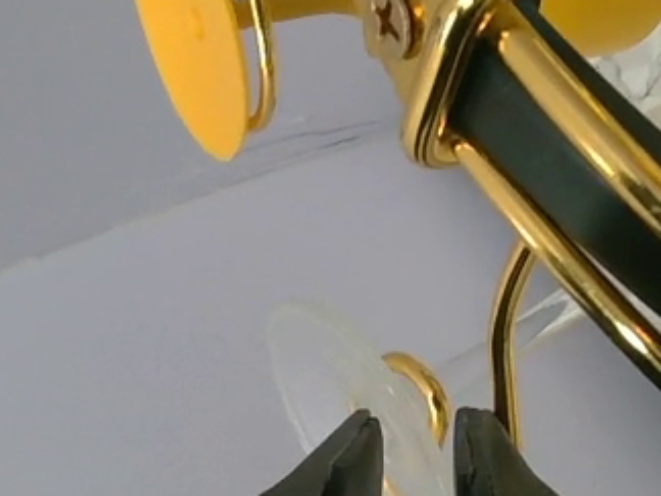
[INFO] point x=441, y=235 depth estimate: 23.1 inches.
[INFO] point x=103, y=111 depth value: 19.2 inches.
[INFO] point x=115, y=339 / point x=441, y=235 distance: 9.2 inches.
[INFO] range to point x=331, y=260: 22.2 inches.
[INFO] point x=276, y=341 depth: 20.4 inches.
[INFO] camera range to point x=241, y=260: 21.9 inches.
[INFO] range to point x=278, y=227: 22.6 inches.
